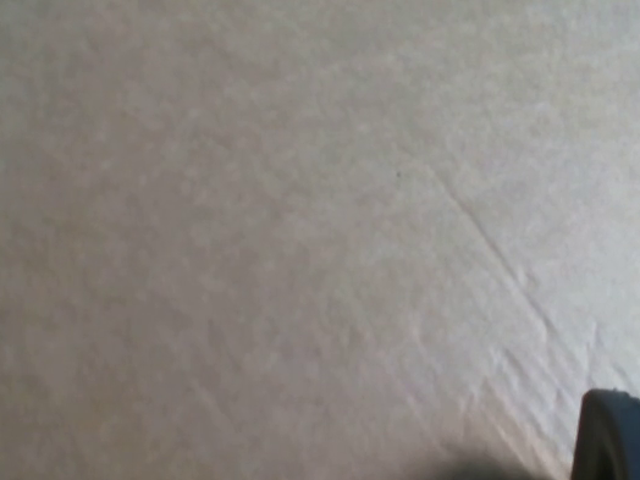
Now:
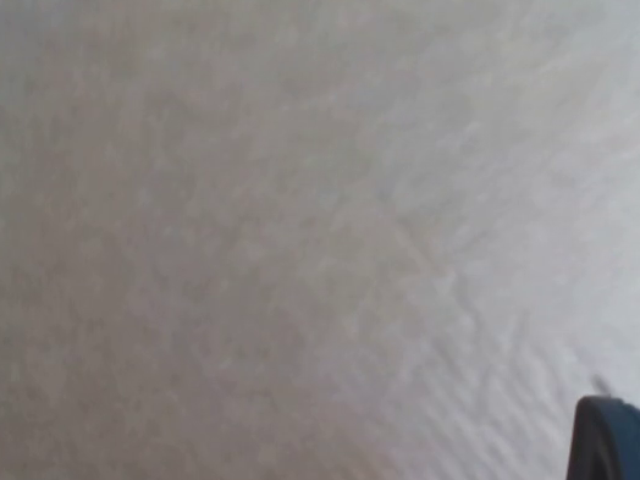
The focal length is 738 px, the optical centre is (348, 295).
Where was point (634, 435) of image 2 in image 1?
on the gripper
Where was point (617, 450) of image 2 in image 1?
on the gripper
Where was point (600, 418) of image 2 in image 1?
on the gripper
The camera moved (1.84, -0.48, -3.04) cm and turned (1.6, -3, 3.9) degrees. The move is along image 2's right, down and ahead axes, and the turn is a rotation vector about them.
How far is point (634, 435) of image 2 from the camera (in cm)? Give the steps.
Same point in image 1: it moves with the camera, so can't triangulate
Estimated depth ≈ 10.0 cm
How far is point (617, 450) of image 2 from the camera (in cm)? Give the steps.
Same point in image 1: it moves with the camera, so can't triangulate
Estimated depth ≈ 9.6 cm
